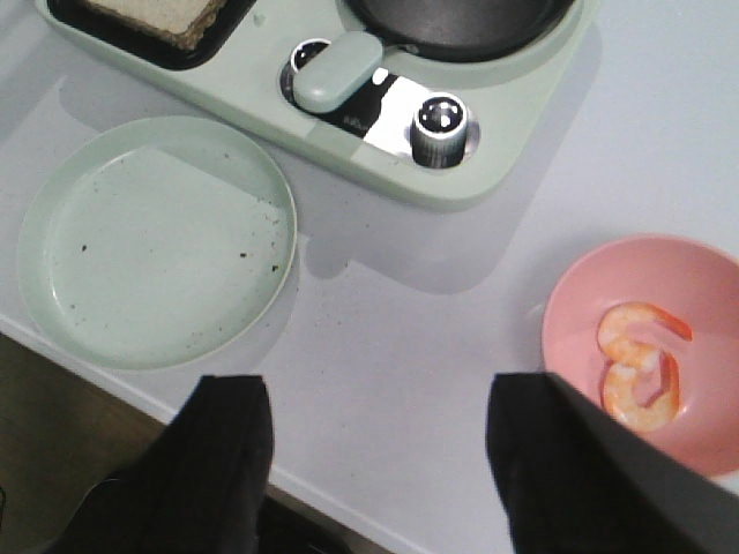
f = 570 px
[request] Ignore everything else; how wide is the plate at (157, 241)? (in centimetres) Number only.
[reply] 18.3
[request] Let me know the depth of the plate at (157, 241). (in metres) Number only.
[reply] 0.394
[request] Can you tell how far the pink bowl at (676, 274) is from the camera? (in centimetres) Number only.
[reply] 34.0
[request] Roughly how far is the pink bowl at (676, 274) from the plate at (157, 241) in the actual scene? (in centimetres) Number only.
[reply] 33.3
